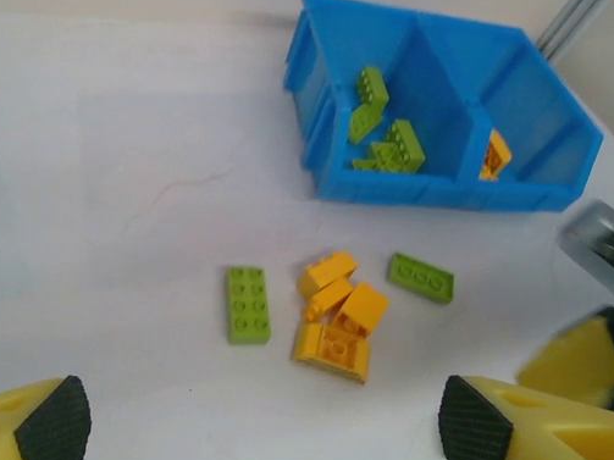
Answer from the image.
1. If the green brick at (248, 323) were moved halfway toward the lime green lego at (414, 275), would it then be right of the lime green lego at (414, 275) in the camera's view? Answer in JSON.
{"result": "no"}
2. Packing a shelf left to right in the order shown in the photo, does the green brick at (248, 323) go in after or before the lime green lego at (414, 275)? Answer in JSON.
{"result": "before"}
